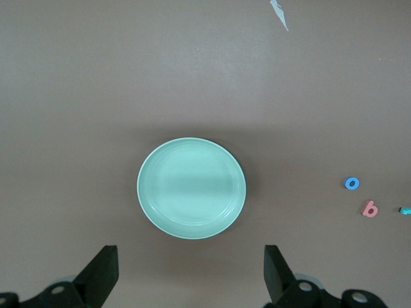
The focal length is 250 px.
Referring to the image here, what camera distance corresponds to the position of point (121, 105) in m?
0.444

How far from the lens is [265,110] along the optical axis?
1.441 ft

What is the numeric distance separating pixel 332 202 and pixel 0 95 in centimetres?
64.5

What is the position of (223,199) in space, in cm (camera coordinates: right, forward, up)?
(3.1, 47.6, -8.1)

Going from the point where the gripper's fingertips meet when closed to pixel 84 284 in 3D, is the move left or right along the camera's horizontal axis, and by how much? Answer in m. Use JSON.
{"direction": "left", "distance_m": 0.046}

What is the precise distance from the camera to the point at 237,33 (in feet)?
1.344

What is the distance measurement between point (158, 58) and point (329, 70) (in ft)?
0.954

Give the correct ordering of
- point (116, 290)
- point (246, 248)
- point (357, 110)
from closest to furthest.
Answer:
point (357, 110) → point (246, 248) → point (116, 290)

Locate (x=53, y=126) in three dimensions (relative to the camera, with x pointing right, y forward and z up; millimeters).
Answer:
(-284, 456, 57)

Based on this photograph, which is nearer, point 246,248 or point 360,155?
point 360,155

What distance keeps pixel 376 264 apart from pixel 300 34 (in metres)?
0.479

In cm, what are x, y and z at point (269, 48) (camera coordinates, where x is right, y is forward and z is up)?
(10.3, 41.4, 18.0)

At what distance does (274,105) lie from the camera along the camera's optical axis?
1.434ft

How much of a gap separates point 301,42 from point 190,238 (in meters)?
0.399

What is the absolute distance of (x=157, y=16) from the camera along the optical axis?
40.6 cm

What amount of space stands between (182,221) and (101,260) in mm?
366

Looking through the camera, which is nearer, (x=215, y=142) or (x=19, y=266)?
(x=215, y=142)

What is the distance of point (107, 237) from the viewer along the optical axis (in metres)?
0.511

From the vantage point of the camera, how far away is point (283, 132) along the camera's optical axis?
1.469ft

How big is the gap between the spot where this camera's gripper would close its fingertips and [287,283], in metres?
0.070

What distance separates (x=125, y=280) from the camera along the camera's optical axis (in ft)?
1.760

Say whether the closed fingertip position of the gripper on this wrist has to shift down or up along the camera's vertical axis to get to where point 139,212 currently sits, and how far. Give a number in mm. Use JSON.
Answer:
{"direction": "down", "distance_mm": 48}

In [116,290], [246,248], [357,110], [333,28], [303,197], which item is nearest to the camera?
[333,28]

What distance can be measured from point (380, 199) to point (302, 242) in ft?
0.556

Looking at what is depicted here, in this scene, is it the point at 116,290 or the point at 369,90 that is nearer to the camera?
the point at 369,90

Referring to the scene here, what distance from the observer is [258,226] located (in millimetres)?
496

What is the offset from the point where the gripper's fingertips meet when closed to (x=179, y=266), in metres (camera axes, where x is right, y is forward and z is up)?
(-0.049, 0.359, -0.169)
